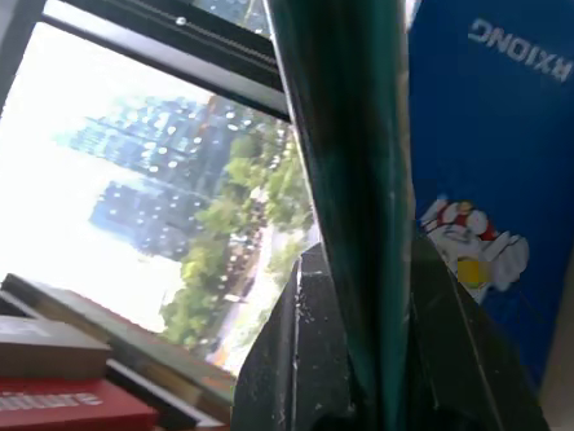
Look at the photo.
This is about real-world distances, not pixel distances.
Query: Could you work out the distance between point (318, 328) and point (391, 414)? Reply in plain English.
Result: Around 0.5 in, point to point.
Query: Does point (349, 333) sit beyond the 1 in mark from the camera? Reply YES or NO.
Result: YES
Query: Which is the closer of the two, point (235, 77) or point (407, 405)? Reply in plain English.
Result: Point (407, 405) is nearer the lens.
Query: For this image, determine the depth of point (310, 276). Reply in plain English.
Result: Point (310, 276) sits about 3.0 in away.
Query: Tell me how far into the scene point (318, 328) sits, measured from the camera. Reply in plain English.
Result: The camera is 2.6 in from point (318, 328).
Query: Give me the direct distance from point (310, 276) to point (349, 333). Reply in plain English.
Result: Straight line: 0.6 in.
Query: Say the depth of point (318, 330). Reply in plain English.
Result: I'd say 2.6 in.
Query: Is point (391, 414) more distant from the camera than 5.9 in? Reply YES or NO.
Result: NO
